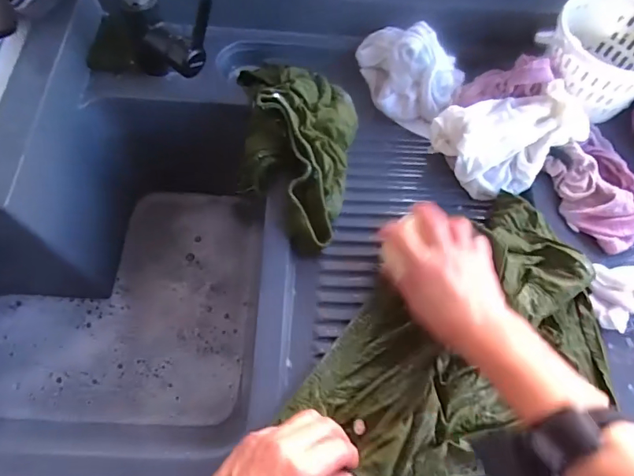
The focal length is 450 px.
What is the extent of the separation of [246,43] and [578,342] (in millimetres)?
533

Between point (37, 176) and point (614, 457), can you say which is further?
point (37, 176)

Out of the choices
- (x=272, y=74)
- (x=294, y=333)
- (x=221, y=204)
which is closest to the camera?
(x=294, y=333)

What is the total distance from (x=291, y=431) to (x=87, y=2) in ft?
1.823

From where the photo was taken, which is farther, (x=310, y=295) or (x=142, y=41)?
(x=142, y=41)

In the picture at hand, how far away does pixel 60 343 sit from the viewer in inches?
24.10

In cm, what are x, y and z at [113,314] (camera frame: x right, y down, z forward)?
(-28.3, 10.7, 63.1)

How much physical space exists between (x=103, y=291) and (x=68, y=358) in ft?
0.316

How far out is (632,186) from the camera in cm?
52.0

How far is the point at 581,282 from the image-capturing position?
450 millimetres

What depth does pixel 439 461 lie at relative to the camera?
0.411 meters

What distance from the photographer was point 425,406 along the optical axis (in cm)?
42.0

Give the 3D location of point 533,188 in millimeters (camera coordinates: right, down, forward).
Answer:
(255, -58, 533)

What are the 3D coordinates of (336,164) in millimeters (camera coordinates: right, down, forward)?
(22, -83, 511)

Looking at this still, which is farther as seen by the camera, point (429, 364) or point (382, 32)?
point (382, 32)

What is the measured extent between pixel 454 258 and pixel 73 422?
50.9 cm

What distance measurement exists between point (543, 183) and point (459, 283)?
7.99 inches

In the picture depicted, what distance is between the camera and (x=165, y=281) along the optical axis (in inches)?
25.63

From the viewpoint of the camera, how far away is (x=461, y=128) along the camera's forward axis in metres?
0.506

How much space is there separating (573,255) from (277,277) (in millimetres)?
306

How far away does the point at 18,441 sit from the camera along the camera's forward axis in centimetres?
45.3

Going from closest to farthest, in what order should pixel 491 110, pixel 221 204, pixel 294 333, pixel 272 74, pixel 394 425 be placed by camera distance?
pixel 394 425 → pixel 294 333 → pixel 491 110 → pixel 272 74 → pixel 221 204

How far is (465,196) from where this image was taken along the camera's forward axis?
0.535 m
